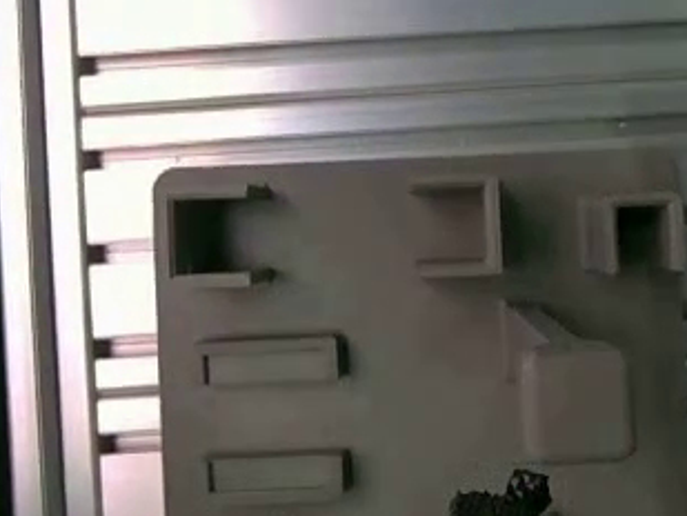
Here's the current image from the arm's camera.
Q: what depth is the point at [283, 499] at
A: 36.3 centimetres.
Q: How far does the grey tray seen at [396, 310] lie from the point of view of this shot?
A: 36.7 centimetres.
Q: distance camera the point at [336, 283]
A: 36.9 centimetres.
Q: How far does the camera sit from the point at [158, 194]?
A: 36.3 centimetres.
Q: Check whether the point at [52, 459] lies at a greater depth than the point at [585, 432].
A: Yes.
